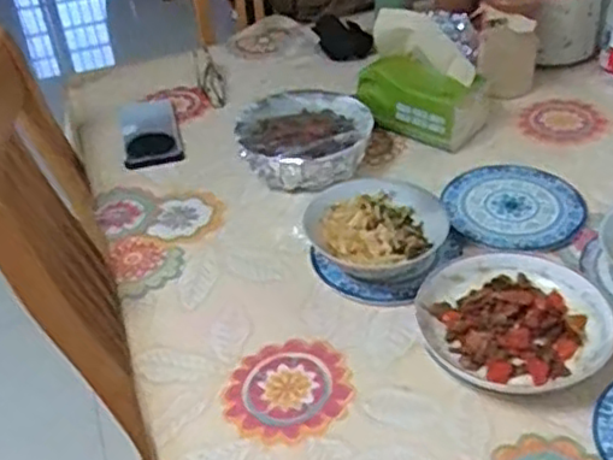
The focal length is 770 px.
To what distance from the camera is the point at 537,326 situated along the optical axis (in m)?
0.732

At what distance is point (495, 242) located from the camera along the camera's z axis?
88.0 centimetres

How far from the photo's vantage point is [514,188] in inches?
37.37

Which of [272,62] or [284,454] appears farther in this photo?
[272,62]

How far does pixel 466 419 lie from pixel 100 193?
0.561 m

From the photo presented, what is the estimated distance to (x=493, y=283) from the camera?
0.788m

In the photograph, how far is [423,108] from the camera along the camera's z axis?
1042 mm

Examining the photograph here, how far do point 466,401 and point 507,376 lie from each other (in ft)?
0.144

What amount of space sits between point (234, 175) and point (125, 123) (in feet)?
0.750

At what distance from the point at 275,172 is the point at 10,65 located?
0.366 m

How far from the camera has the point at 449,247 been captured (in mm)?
850

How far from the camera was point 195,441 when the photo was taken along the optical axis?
2.251 ft

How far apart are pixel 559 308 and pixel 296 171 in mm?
358

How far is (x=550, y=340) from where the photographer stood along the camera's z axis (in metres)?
0.722

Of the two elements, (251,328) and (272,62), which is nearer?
(251,328)

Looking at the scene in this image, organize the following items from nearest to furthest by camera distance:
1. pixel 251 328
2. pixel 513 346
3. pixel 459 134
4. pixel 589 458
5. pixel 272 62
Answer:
pixel 589 458 → pixel 513 346 → pixel 251 328 → pixel 459 134 → pixel 272 62

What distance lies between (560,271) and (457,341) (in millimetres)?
138

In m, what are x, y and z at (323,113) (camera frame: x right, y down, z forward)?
(0.023, -0.156, 1.043)

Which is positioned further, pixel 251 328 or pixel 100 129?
pixel 100 129

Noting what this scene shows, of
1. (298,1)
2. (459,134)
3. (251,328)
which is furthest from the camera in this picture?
(298,1)

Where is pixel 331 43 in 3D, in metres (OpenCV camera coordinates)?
(0.043, -0.315, 1.314)

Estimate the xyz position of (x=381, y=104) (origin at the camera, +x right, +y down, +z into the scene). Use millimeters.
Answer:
(102, -172, 1061)

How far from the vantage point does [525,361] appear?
0.705m
